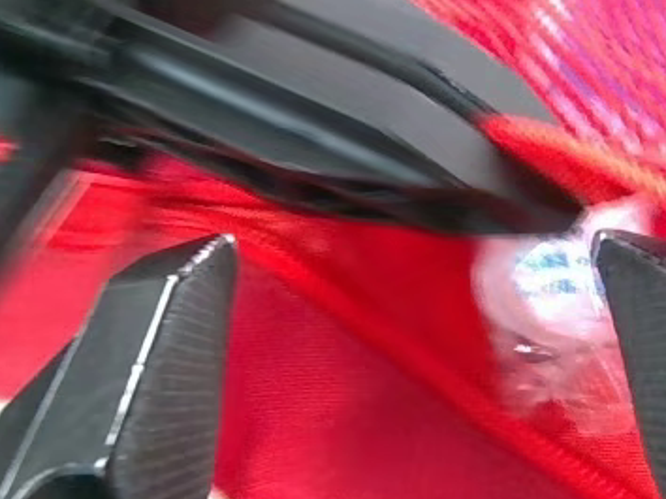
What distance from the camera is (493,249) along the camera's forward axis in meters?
0.128

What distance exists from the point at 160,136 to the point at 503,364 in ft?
0.236

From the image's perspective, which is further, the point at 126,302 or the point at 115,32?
the point at 115,32

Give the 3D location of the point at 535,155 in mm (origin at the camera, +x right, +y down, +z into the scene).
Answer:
(28, -13, 101)

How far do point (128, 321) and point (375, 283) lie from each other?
80mm

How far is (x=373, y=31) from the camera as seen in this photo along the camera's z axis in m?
0.105

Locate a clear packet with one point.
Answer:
[561, 304]

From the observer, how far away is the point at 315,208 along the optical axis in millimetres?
114

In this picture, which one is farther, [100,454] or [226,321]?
[226,321]

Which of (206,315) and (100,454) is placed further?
(206,315)

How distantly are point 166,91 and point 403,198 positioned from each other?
1.46 inches

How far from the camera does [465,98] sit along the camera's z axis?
0.103 m

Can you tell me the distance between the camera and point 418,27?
10.6 cm

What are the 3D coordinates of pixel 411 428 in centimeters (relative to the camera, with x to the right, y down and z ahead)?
(1.5, 3.4, 14.1)

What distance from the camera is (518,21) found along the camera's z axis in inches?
5.47

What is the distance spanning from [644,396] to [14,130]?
3.80 inches

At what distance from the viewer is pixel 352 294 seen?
5.88 inches

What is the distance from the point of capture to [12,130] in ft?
0.368
